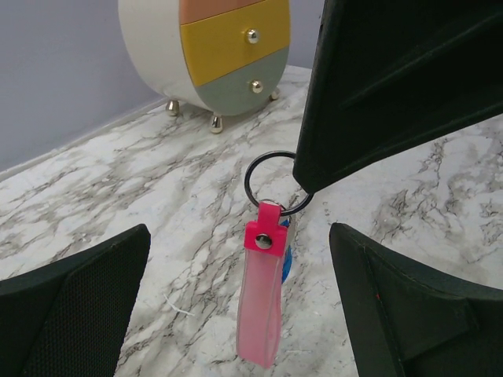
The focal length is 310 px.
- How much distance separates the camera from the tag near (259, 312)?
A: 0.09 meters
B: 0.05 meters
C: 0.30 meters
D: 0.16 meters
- D
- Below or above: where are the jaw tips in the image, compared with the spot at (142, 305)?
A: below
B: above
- B
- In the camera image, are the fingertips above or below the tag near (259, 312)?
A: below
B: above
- B
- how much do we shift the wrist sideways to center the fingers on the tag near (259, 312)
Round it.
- 0.01 meters to the right.
